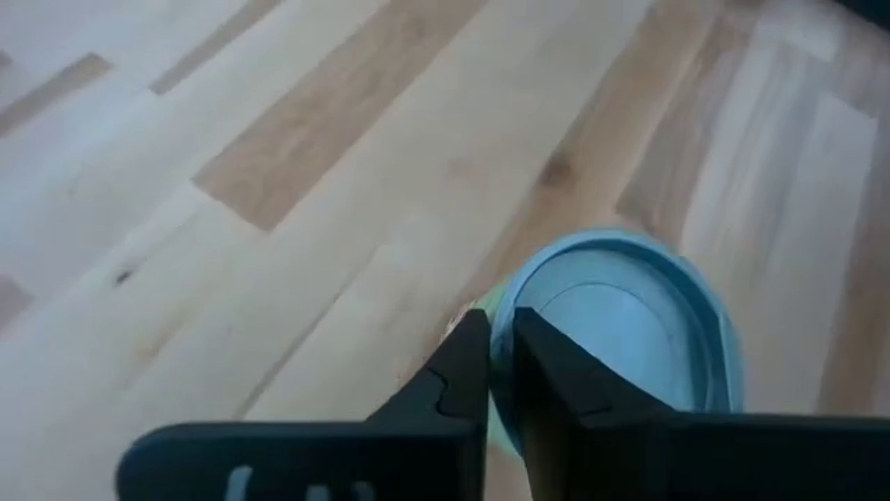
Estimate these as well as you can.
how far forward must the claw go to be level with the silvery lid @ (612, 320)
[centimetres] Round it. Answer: 1
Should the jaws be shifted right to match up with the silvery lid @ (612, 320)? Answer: yes
